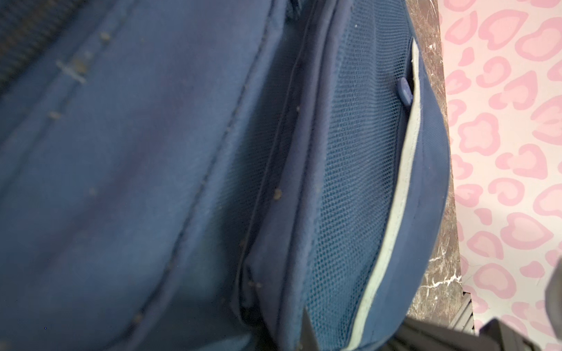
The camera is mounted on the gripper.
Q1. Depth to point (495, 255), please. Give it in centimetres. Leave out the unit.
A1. 52

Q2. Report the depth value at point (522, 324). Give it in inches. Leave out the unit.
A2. 19

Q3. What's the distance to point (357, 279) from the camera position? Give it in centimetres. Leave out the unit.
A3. 11

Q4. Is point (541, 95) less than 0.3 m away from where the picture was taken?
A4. no

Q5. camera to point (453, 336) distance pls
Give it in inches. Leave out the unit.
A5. 6

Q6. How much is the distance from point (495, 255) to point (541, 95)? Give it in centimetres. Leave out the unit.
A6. 33

